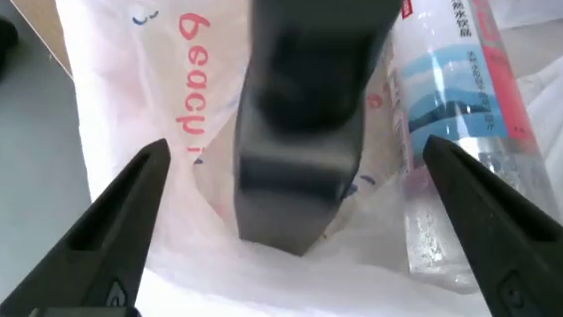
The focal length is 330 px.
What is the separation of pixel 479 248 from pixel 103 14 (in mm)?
151

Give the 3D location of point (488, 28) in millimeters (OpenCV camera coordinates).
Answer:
(93, -59, 151)

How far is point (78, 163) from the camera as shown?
108.7 cm

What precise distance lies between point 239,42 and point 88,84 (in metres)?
0.078

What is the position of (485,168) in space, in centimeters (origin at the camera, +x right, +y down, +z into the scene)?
(6.1, 0.3, 9.9)

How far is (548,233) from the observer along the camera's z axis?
3.06 inches

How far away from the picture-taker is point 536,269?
7.1 cm

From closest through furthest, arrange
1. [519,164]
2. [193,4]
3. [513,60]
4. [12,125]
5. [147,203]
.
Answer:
[147,203] < [519,164] < [193,4] < [513,60] < [12,125]

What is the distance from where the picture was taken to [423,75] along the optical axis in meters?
0.144

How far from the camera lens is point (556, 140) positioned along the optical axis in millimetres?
160

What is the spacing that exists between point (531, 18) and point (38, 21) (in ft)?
1.309

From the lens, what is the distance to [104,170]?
0.410 ft

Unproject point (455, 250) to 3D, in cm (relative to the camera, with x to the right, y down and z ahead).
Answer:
(6.1, 3.3, 11.6)

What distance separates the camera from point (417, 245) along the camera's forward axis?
0.128 meters

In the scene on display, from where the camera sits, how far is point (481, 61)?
139 mm

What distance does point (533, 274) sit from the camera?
7.2 cm

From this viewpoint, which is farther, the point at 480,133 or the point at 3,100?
the point at 3,100

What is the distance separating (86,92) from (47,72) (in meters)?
1.594

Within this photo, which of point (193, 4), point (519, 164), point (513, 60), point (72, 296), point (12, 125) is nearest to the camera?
point (72, 296)

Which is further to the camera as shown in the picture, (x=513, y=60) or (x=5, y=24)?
(x=5, y=24)

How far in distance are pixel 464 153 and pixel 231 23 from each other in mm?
124

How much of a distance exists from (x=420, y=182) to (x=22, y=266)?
1.182 metres

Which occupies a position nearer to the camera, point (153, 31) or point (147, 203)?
point (147, 203)
